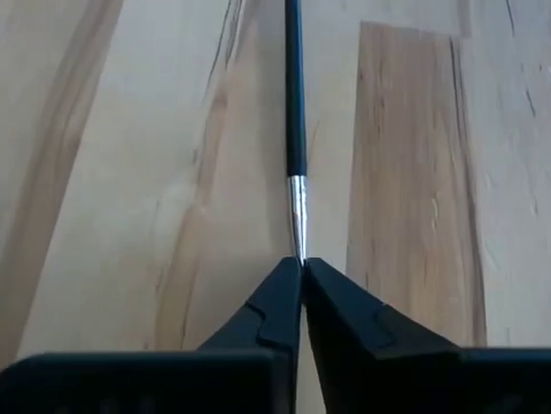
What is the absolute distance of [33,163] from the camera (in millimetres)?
104

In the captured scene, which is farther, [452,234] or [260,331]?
[452,234]

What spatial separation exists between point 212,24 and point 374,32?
0.057 m

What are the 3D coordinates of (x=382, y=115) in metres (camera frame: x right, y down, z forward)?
(0.035, -0.030, 0.124)

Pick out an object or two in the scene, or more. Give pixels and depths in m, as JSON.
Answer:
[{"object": "brush", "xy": [295, 137], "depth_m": 0.114}]

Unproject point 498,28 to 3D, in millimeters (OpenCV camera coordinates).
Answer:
(85, -68, 142)

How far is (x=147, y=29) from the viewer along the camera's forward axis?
12.2 cm

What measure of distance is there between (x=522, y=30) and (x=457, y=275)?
0.102 meters

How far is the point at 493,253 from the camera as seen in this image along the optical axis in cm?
11.4

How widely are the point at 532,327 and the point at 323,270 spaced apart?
0.068 m

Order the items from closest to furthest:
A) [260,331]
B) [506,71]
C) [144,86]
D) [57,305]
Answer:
[260,331], [57,305], [144,86], [506,71]

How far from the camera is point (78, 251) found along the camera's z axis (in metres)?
0.099

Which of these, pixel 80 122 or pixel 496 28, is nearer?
pixel 80 122

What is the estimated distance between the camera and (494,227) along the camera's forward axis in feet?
0.384

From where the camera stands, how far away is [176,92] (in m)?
0.116

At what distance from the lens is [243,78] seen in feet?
0.396

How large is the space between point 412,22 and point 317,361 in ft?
0.400

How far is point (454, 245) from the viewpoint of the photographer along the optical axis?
11.4cm
